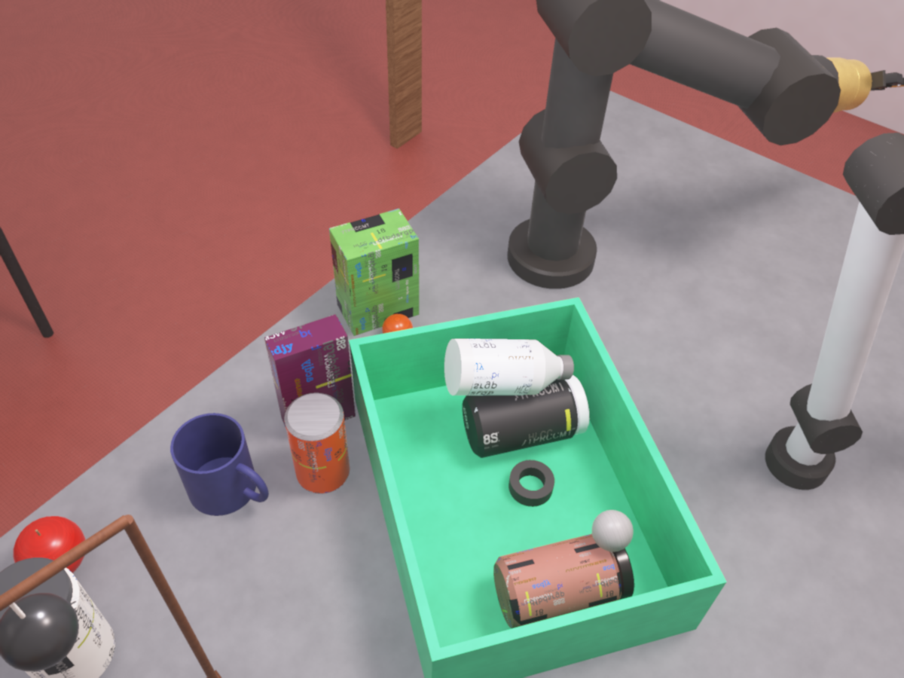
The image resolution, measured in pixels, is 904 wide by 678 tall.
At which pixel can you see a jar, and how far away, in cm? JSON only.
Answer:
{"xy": [560, 580], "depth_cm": 85.4}

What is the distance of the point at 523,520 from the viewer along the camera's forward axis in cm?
98.3

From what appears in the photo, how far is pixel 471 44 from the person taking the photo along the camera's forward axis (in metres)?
3.12

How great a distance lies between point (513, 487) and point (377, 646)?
0.789 feet

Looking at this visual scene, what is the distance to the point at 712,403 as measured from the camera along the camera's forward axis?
111.0cm

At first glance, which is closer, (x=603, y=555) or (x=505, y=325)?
(x=603, y=555)

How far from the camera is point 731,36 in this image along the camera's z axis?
1.00 m

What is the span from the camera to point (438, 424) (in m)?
1.07

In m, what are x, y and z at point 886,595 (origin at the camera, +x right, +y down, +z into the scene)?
(0.493, 0.291, 0.938)

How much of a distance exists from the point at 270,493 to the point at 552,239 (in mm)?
533

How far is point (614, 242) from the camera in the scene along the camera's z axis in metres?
1.31

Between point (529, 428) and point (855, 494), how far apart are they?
0.42m

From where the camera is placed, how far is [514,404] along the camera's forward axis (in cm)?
99.5

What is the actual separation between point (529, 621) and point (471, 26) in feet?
9.17

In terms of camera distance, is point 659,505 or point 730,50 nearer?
point 659,505

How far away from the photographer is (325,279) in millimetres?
2282

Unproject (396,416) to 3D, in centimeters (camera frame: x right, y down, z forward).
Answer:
(-7.2, 10.1, 107.7)

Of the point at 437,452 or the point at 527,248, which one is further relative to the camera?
the point at 527,248
